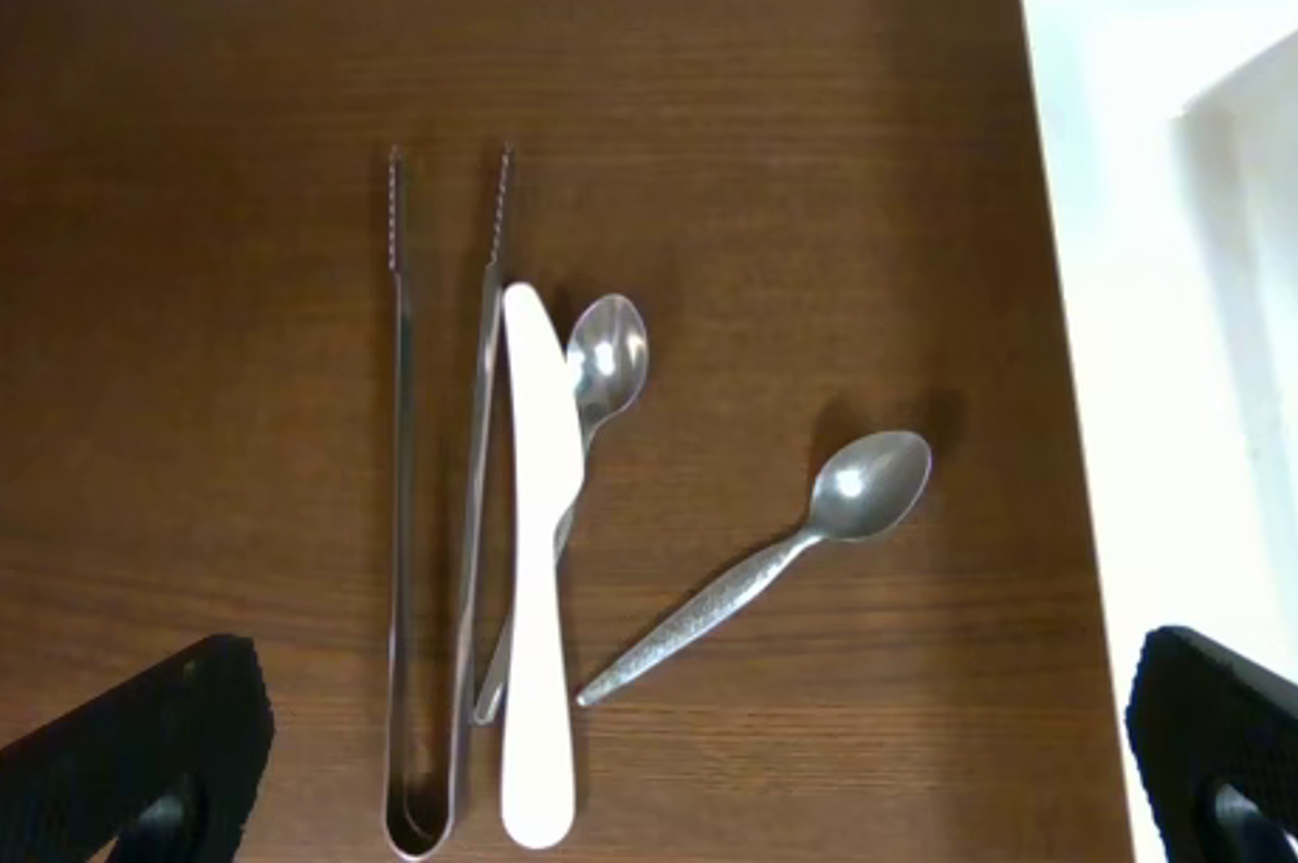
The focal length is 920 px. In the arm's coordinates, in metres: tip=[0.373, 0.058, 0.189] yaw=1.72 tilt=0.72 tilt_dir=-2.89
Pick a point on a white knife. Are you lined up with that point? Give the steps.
White knife: at (548, 435)
Where the gripper would land if lowered vertically: (757, 628)
Gap right in the image: about -0.068 m
Gap up in the image: about 0.061 m
Image right, in the arm's axes = (cos(yaw), sin(yaw)) = (cos(1.72), sin(1.72)) = (-0.149, 0.989)
Image up, in the arm's axes = (-sin(yaw), cos(yaw)) = (-0.989, -0.149)
Move = gap right * image right + gap up * image up = -0.068 * (-0.149, 0.989) + 0.061 * (-0.989, -0.149) = (-0.050, -0.076) m
Goal = tip + move = (0.373, 0.058) + (-0.050, -0.076) = (0.323, -0.018) m
Distance to move = sqrt((-0.050)^2 + (-0.076)^2) = 0.091 m
Lined up (within 0.02 m)? 0.091 >= 0.02, so no
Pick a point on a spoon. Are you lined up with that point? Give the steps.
Spoon: at (876, 478)
Where the gripper would land if lowered vertically: (757, 628)
Gap right in the image: about 0.037 m
Gap up in the image: about 0.045 m
Image right, in the arm's axes = (cos(yaw), sin(yaw)) = (cos(1.72), sin(1.72)) = (-0.149, 0.989)
Image up, in the arm's axes = (-sin(yaw), cos(yaw)) = (-0.989, -0.149)
Move = gap right * image right + gap up * image up = 0.037 * (-0.149, 0.989) + 0.045 * (-0.989, -0.149) = (-0.050, 0.030) m
Goal = tip + move = (0.373, 0.058) + (-0.050, 0.030) = (0.323, 0.088) m
Distance to move = sqrt((-0.050)^2 + 0.030^2) = 0.058 m
Lined up (within 0.02 m)? 0.058 >= 0.02, so no
